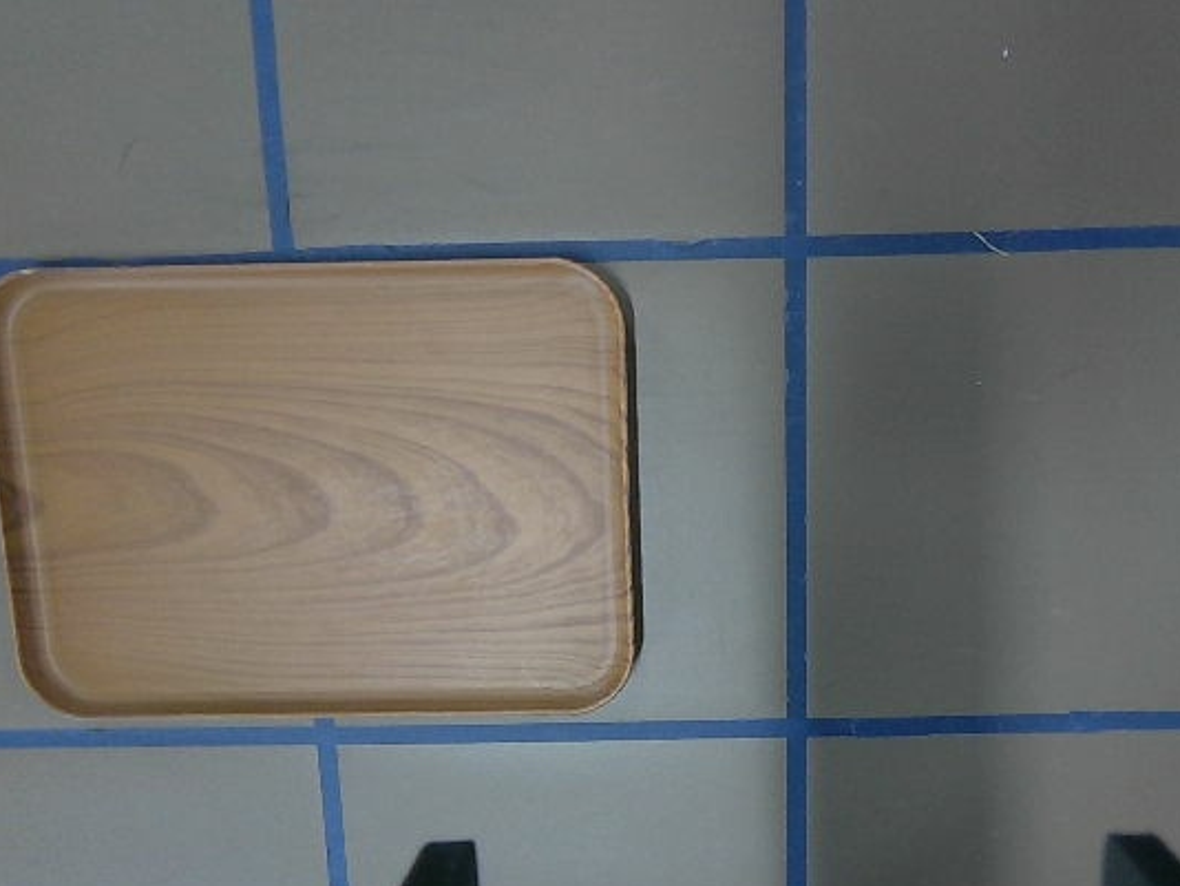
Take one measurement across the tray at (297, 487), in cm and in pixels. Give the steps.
True size: about 22.3 cm
Edges: (309, 267), (317, 711)
Size in the image = sqrt((317 - 309)^2 + (711 - 267)^2) = 444 px
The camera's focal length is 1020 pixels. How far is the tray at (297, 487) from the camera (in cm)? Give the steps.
Distance from the camera = focal length * true size / size in the image = 1020 * 22.3 / 444 = 51.2 cm
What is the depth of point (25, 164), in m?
0.481
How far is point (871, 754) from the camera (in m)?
0.528
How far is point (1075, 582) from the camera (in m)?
0.511
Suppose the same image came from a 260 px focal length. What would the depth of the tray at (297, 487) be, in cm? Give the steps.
Distance from the camera = focal length * true size / size in the image = 260 * 22.3 / 444 = 13.1 cm
